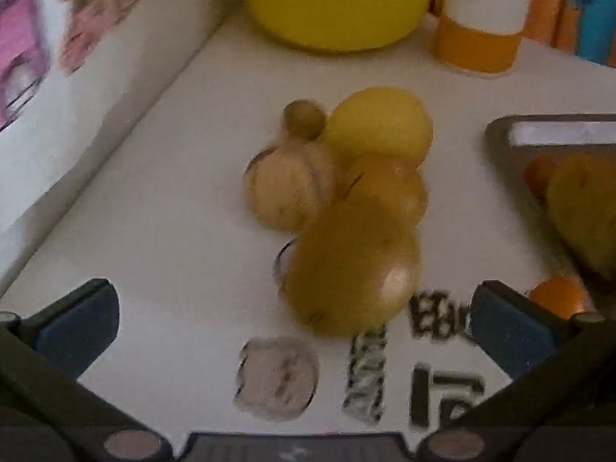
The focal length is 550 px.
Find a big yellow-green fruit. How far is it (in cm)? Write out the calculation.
Position in the image: (374, 120)
Edge pixels: (327, 122), (432, 128)
Size in the image = sqrt((432 - 327)^2 + (128 - 122)^2) = 105 px
Actual size ≈ 6.0 cm
Distance from the camera = focal length * actual size / size in the image = 550 * 6.0 / 105 = 31.4 cm
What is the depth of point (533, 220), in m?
0.30
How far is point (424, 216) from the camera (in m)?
0.31
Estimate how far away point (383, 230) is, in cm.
22.3
